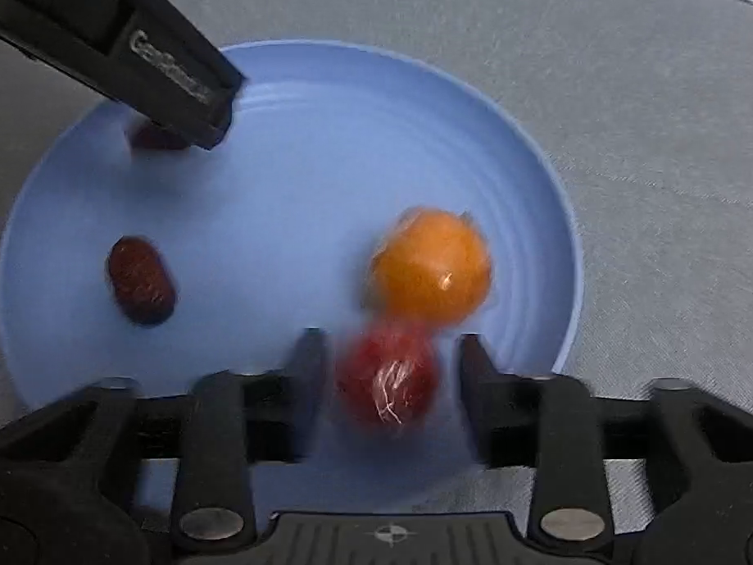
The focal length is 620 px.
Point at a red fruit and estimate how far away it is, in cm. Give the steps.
Location: (387, 375)
Opposite edges: (353, 417), (429, 337)
Apparent size = sqrt((429 - 353)**2 + (417 - 337)**2) = 110 px
Actual size ~ 3.2 cm
Depth = focal length * actual size / apparent size = 620 * 3.2 / 110 = 18.0 cm
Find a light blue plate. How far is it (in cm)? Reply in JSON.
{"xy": [269, 224], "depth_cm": 22.0}
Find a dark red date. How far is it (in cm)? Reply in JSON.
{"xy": [137, 275], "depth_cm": 18.7}
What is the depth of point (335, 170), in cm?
23.7
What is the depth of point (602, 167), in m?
0.254
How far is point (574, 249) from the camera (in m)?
0.195
